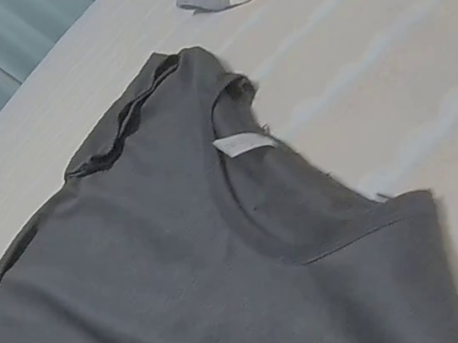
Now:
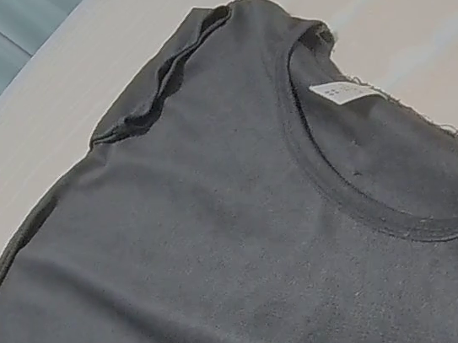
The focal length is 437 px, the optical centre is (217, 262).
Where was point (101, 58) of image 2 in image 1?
[79, 93]
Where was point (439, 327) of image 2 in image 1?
[296, 332]
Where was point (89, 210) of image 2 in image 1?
[62, 238]
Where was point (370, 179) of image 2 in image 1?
[265, 214]
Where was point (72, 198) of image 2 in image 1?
[50, 227]
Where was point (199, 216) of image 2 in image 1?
[142, 245]
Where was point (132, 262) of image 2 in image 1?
[92, 284]
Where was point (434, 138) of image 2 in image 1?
[311, 180]
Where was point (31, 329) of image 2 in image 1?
[14, 342]
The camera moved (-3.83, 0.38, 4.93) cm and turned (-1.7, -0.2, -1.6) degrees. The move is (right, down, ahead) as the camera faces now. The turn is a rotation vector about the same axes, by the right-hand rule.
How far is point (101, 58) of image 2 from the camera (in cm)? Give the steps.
Match in image 1: (79, 93)
Lens distortion: too large to triangulate
Estimated depth ~ 56.3 cm
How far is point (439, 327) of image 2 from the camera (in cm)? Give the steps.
Match in image 1: (296, 332)
Lens distortion: too large to triangulate
Estimated depth ~ 12.9 cm
